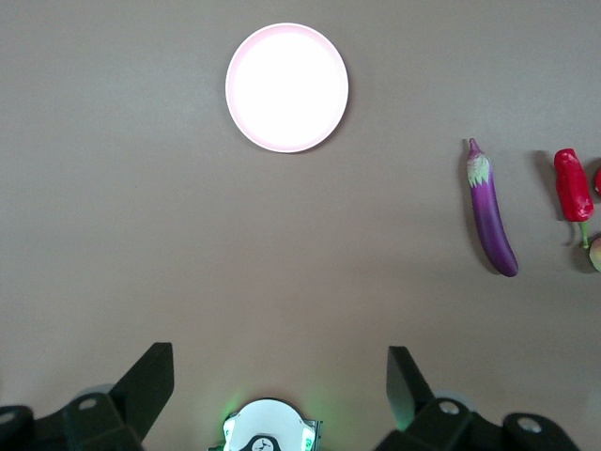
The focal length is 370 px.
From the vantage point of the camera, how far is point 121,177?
0.651 meters

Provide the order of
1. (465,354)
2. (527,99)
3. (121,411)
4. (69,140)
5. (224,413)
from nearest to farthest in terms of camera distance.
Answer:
(121,411)
(527,99)
(69,140)
(465,354)
(224,413)

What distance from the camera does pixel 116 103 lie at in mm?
623

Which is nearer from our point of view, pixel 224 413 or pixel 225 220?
pixel 225 220

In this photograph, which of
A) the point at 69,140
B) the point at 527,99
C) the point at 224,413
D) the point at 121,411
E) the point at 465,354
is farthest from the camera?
the point at 224,413

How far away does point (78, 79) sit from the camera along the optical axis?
0.618 metres

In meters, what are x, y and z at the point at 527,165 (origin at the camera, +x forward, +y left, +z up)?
(0.615, -0.381, 0.108)

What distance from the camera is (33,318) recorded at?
28.50 inches

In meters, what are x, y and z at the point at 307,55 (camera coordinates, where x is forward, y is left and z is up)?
(0.586, -0.007, 0.281)

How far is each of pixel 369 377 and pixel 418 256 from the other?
10.32 inches

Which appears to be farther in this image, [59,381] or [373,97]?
[59,381]

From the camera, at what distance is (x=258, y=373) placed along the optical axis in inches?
28.60

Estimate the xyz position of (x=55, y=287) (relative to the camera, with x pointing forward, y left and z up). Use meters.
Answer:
(0.706, 0.485, -0.114)

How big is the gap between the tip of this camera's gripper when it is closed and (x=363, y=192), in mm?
502

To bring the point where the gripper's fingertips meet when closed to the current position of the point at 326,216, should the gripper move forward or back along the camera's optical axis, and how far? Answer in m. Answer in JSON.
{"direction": "forward", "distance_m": 0.485}

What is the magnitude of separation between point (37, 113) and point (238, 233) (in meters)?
0.409

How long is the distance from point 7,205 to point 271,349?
0.565 m

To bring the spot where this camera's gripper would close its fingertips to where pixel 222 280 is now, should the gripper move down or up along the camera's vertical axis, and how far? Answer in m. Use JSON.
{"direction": "down", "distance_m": 0.034}

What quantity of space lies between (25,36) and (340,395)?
2.814ft

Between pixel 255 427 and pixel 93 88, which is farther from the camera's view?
pixel 255 427

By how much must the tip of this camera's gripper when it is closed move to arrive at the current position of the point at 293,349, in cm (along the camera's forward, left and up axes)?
(54.6, 0.9, -17.1)

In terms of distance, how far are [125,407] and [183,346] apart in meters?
0.657

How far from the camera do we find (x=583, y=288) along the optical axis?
0.656 m

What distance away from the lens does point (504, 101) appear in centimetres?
59.3

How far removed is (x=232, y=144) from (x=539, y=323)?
0.652 m

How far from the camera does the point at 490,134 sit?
60.6 centimetres

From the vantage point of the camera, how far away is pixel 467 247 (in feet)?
2.133
